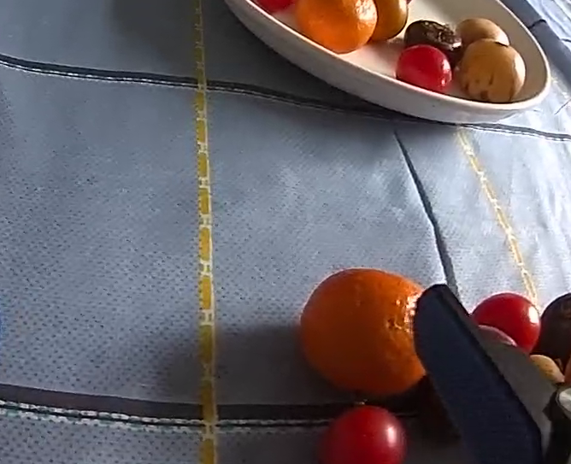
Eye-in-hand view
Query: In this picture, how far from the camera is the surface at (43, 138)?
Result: 204 mm
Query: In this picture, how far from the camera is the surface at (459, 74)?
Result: 313 mm
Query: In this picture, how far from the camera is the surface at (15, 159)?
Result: 193 mm
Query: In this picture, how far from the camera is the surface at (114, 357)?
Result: 161 mm
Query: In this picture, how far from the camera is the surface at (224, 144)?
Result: 235 mm
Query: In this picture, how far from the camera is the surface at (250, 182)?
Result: 226 mm
